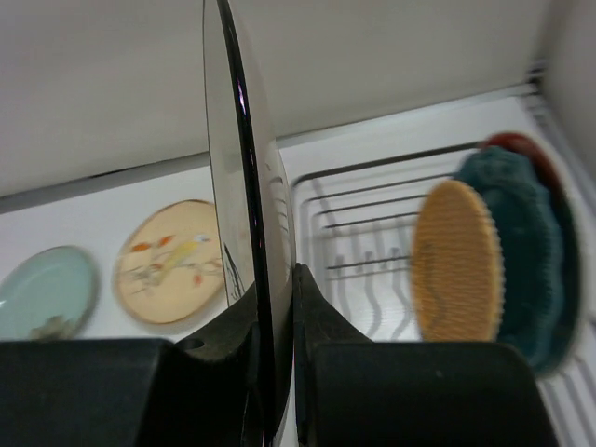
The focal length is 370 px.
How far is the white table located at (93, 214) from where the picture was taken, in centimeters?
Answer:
That's 65.9 centimeters.
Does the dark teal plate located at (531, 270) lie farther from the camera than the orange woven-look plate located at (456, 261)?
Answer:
No
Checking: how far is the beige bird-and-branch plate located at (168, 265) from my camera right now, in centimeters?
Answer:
55.1 centimeters.
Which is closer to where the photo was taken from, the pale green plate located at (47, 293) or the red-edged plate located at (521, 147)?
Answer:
The closer one is the red-edged plate.
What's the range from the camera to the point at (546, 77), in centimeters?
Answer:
57.3 centimeters or so.
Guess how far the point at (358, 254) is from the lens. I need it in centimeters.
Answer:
Looks like 49.2 centimeters.
